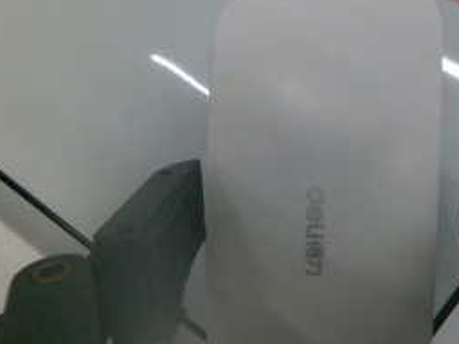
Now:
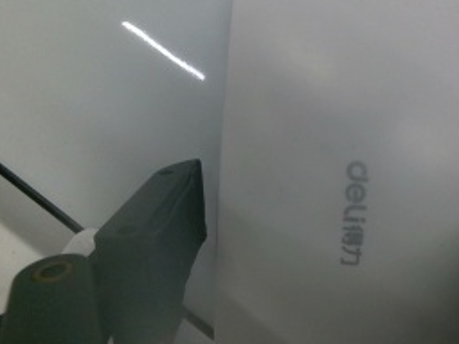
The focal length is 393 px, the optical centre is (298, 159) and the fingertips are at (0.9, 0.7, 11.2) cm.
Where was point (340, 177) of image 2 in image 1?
[301, 200]
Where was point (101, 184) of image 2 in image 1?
[100, 196]
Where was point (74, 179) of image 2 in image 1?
[76, 192]
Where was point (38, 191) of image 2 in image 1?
[40, 200]
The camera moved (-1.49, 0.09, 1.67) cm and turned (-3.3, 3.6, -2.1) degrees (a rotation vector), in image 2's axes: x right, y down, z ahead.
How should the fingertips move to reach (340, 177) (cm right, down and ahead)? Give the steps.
Same point in image 1: (301, 200)
Lens distortion: small
Corrected for the turn = (301, 200) rotated by (3.3, -3.6, 2.1) degrees = (275, 177)
Shift in x = 275 − 340 = -65 px
Pixels from centre = 275 − 298 = -23 px
Depth = (focal length × move right − pixels from centre × move ahead) ÷ shift = (393 × (-1.49) − (-23) × 1.67) ÷ (-65) = (-585.57 − (-38.41)) ÷ (-65) = -547.16 ÷ (-65) = 8.4 cm
Right of the camera = (x − centre x) × depth ÷ focal length = (340 − 298) × 8.4 ÷ 393 = 0.9 cm
Down from the camera = (y − centre y) × depth ÷ focal length = (177 − 159) × 8.4 ÷ 393 = 0.4 cm
From the fingertips = (right, down, depth) − fingertips = (0.9, 0.4, 8.4) − (0.9, 0.7, 11.2) = (0.0, -0.3, -2.8) cm
Between the fingers? maybe
